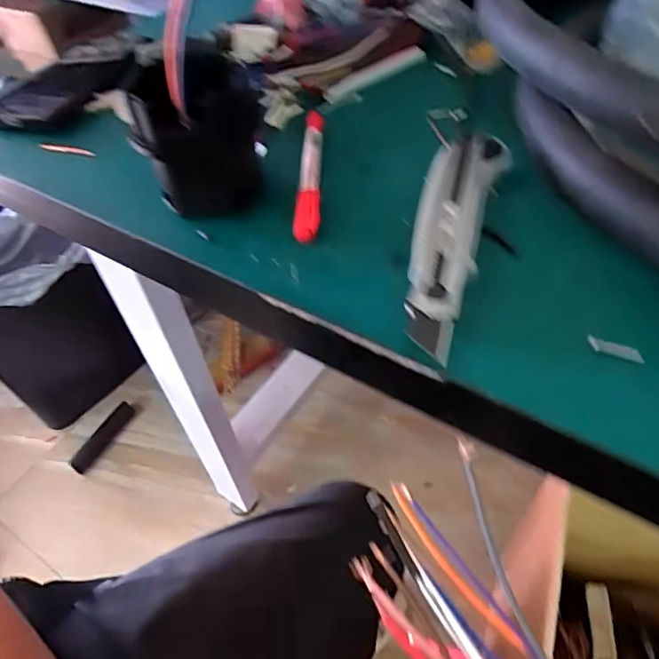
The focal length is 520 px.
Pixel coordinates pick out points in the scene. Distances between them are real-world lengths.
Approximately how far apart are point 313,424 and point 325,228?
90.6cm

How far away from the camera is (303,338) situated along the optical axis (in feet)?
0.942

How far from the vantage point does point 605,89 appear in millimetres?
308

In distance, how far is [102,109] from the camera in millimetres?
408

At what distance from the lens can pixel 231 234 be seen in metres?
0.314

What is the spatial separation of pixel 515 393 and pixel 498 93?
0.270m

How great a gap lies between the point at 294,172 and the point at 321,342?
4.89 inches

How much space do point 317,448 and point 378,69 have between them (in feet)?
2.857

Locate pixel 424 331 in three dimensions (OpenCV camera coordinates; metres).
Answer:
(0.044, 0.001, 0.242)

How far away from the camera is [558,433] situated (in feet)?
0.722

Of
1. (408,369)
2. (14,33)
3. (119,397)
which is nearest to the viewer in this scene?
(408,369)

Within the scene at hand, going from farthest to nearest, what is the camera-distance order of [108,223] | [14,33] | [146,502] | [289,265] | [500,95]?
[14,33] → [146,502] → [500,95] → [108,223] → [289,265]

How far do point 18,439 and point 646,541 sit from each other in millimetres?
1222

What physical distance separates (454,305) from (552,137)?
162 millimetres

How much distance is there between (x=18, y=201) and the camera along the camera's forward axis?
0.382 m

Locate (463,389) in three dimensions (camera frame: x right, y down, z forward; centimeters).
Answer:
(6.0, 2.7, 23.6)

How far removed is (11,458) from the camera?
1.152 metres

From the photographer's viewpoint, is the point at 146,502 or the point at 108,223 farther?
the point at 146,502

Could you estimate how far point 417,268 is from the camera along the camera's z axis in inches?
10.32

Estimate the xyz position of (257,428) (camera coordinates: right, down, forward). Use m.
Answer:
(-0.134, 0.183, 0.964)

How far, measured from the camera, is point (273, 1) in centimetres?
42.1

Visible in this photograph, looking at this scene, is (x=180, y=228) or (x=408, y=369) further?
(x=180, y=228)
